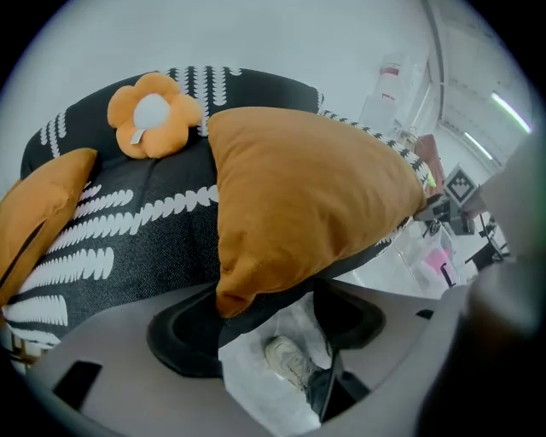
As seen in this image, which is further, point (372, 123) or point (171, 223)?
point (372, 123)

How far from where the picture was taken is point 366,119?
2.386ft

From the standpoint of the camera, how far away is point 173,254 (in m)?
0.125

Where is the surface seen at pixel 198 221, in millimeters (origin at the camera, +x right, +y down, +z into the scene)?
(-95, 3, 156)

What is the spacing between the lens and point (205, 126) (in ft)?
1.233

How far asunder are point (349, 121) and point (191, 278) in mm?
780

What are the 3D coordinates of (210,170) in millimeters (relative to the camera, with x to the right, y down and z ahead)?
(-123, -101, 239)

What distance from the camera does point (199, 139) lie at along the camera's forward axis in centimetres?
39.0

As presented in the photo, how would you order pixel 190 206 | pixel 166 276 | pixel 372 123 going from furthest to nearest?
pixel 372 123 → pixel 190 206 → pixel 166 276

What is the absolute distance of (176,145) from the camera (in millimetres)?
287

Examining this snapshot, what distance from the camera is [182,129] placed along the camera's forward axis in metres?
0.282

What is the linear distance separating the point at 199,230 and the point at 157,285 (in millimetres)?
80

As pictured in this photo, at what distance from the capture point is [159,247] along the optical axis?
0.126 m

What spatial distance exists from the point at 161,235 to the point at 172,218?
0.098 ft

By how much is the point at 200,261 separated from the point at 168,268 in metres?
0.039

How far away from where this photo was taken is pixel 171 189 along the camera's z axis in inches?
7.53

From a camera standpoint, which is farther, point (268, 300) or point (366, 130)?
point (366, 130)

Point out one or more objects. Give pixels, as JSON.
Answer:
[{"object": "orange flower plush", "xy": [154, 115]}, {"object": "large orange cushion", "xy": [307, 189]}, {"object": "smaller orange cushion", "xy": [38, 214]}]
